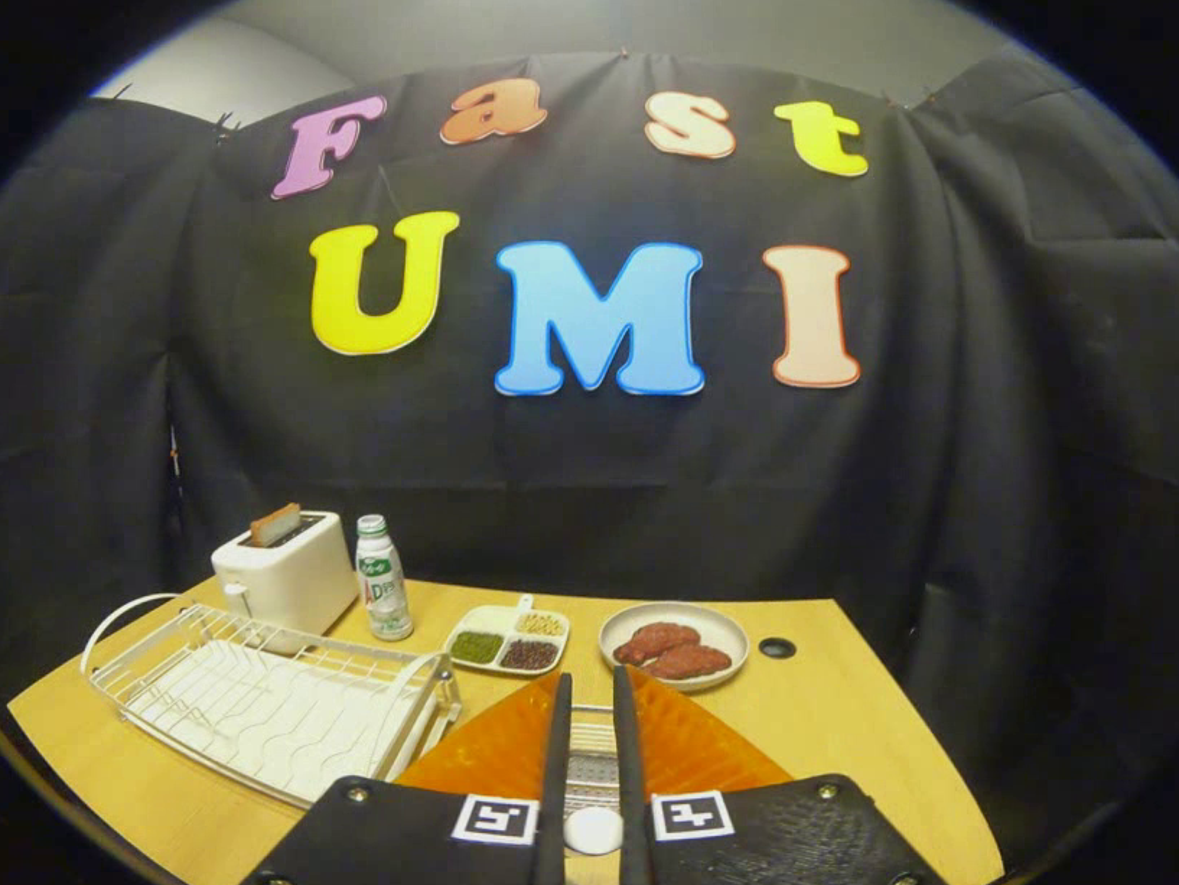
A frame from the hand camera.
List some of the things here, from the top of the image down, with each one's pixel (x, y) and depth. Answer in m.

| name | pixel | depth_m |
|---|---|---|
| blue letter M | [647, 302] | 0.764 |
| yellow letter U | [338, 321] | 0.744 |
| pink letter I | [816, 355] | 0.777 |
| white bottle | [380, 572] | 0.571 |
| white toaster | [305, 579] | 0.542 |
| white divided dish | [510, 622] | 0.672 |
| white plate | [717, 631] | 0.653 |
| brown sausage | [650, 641] | 0.622 |
| brown sausage | [691, 660] | 0.574 |

